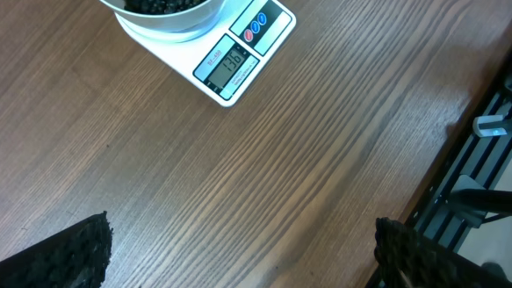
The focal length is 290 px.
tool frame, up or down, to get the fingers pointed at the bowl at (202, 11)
up
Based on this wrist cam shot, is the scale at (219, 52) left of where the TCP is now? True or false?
true
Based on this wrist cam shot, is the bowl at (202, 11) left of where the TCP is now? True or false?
true
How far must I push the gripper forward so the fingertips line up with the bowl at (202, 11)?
roughly 23.5 cm
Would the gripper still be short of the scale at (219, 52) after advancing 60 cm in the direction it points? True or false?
false
